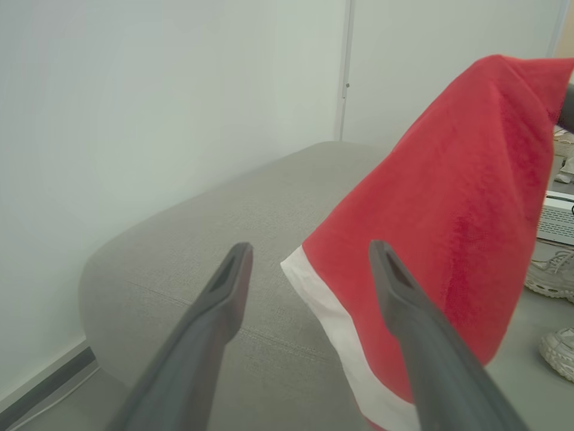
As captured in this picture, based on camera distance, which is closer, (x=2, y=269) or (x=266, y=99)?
(x=2, y=269)

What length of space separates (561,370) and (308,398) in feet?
2.110

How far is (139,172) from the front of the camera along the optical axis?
0.742 m

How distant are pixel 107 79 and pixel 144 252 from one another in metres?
0.375

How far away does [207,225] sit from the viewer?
56.6 centimetres

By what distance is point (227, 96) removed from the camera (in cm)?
89.2

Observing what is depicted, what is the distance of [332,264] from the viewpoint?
16.6 centimetres

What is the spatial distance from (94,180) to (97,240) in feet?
0.458

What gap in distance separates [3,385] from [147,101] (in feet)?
2.178

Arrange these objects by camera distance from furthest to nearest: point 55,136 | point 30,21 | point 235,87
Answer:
point 235,87 > point 55,136 > point 30,21

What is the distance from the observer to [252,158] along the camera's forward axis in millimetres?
1039

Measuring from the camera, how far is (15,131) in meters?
0.513

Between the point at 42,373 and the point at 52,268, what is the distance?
0.237 m

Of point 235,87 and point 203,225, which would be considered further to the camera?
point 235,87

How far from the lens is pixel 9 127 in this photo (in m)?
0.504

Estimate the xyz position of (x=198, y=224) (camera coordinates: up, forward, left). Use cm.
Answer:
(-1.6, 57.4, 16.6)

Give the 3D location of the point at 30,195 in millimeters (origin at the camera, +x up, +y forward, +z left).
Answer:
(36, 557, 463)

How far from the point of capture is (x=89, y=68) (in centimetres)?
58.8

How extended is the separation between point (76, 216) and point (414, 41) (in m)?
1.263

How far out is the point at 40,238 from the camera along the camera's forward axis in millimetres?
591

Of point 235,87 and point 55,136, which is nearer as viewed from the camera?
point 55,136

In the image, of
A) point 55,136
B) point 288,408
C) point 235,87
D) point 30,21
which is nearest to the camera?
point 288,408

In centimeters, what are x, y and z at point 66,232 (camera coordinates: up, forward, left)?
(-3.5, 63.2, 45.2)
